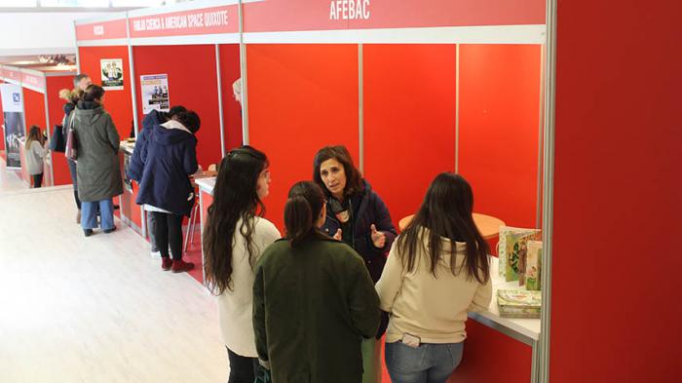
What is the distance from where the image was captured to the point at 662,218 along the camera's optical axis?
272 centimetres

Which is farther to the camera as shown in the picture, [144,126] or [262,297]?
[144,126]

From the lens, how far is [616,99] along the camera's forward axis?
2512 mm

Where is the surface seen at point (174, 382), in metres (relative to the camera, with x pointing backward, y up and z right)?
(-4.29, -1.08, -0.94)

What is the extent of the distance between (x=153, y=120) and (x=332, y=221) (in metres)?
2.90

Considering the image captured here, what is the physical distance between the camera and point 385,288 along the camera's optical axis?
109 inches

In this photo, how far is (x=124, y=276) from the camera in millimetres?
6211

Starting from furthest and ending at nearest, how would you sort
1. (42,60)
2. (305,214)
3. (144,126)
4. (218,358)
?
1. (42,60)
2. (144,126)
3. (218,358)
4. (305,214)

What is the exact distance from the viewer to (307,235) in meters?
2.54

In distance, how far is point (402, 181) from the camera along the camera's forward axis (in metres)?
5.05

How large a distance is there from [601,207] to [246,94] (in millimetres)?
2728

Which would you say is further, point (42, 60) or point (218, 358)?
point (42, 60)

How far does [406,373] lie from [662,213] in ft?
3.57

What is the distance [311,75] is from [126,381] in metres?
2.15

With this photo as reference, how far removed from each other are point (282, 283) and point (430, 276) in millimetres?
522

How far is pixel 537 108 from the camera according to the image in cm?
481

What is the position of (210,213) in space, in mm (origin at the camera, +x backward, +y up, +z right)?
(-2885, -85, -496)

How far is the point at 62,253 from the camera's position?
6.89 m

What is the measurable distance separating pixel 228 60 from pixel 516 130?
3475 millimetres

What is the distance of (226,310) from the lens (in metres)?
2.98

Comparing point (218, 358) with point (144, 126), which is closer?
point (218, 358)

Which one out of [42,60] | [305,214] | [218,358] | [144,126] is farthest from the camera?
[42,60]

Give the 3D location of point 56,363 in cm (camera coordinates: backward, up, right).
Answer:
(-459, -105, -172)
